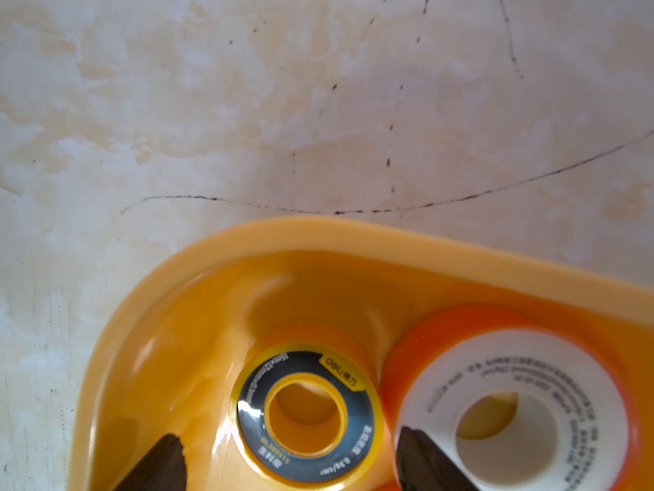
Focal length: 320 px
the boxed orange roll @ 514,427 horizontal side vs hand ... right
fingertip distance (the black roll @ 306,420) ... 0.02 m
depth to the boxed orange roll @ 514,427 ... 0.11 m
